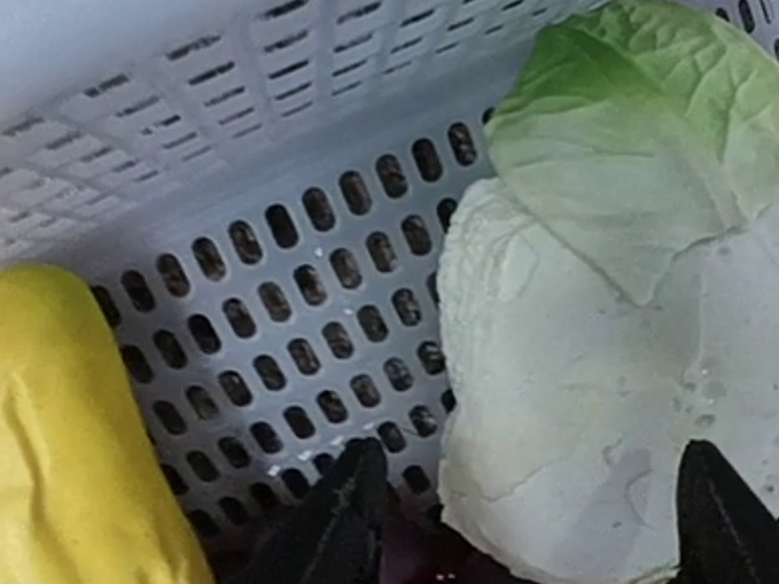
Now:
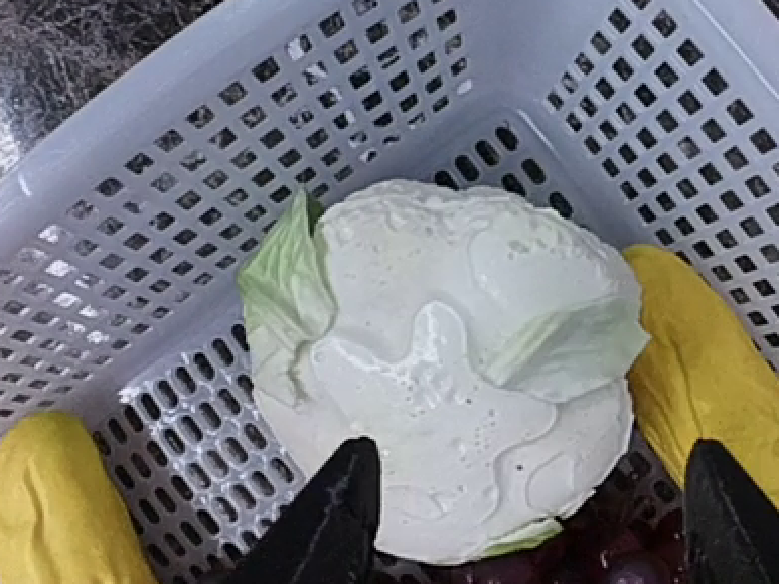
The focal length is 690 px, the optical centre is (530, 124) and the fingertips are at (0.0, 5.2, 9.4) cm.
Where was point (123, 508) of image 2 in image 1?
[141, 419]
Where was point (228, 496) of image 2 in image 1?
[308, 404]
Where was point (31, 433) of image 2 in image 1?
[13, 318]
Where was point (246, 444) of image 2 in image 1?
[356, 333]
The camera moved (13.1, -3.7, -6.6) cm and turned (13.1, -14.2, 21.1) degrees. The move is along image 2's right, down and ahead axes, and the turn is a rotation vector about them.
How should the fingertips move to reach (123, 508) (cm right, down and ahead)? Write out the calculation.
Match in image 1: (141, 419)
Lens distortion: too large to triangulate
Depth by eye ≈ 18.8 cm
Right of the camera ≈ -14.4 cm
Down from the camera ≈ 13.6 cm
From the fingertips = (right, down, depth) − fingertips = (-14.4, 13.6, 18.8) − (0.0, 5.2, 9.4) = (-14.4, 8.4, 9.4) cm
Is that point where the fingertips would close? no
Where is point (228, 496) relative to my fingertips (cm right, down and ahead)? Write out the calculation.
Match in image 1: (308, 404)
Lens distortion: too large to triangulate
Depth by eye ≈ 21.1 cm
Right of the camera ≈ -11.1 cm
Down from the camera ≈ 13.6 cm
From the fingertips = (right, down, depth) − fingertips = (-11.1, 13.6, 21.1) − (0.0, 5.2, 9.4) = (-11.1, 8.4, 11.7) cm
Is that point where the fingertips would close? no
